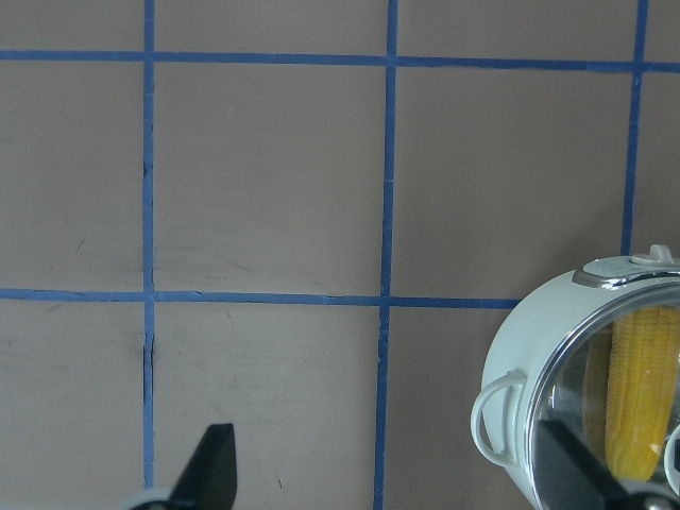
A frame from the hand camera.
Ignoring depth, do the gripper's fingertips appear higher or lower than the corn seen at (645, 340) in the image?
In the image, the gripper's fingertips appear lower than the corn seen at (645, 340).
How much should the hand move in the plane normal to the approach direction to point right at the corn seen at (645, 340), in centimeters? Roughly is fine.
You'd move 24 cm right and 4 cm down.
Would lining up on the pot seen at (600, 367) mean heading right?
yes
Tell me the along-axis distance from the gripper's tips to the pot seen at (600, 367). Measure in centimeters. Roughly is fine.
Something like 29 cm.
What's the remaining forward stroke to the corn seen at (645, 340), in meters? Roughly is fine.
Estimated 0.24 m.
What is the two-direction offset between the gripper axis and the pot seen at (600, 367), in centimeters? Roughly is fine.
The gripper should go 23 cm right and 8 cm down.
